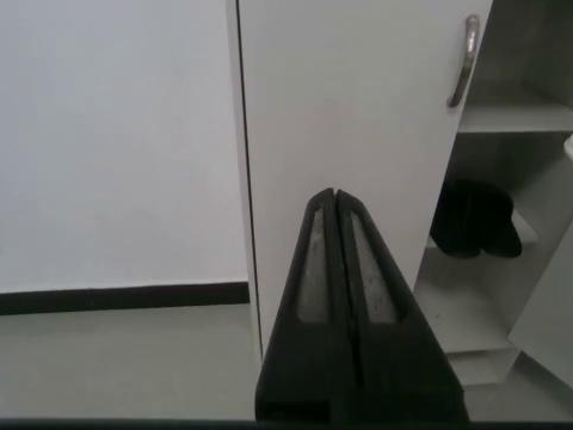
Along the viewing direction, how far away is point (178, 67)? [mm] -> Around 674 millimeters
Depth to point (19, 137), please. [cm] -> Around 73.3 centimeters
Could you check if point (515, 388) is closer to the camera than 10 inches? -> No
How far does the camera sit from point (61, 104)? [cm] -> Around 70.2 centimeters
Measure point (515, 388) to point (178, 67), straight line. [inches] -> Around 37.7 inches
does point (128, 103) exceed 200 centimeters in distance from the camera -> No
